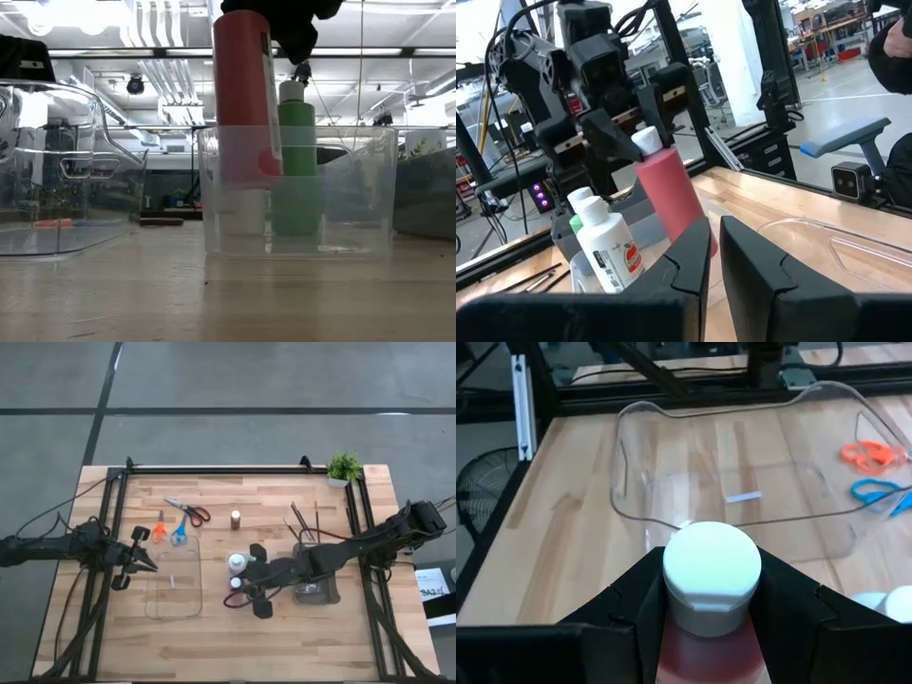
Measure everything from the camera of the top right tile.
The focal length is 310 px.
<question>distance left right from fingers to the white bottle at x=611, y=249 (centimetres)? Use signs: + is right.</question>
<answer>-9.1</answer>
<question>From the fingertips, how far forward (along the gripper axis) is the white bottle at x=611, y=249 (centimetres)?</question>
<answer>18.3</answer>
